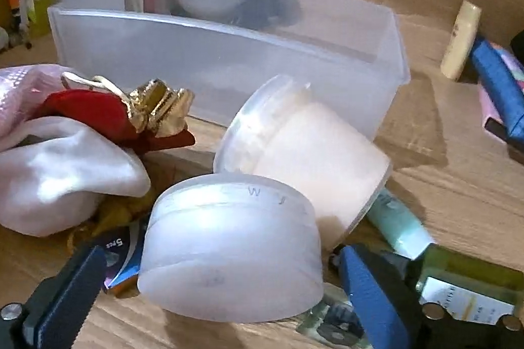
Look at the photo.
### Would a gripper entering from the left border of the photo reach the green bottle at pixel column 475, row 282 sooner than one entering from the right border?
No.

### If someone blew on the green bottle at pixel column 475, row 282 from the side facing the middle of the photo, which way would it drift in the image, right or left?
Right.

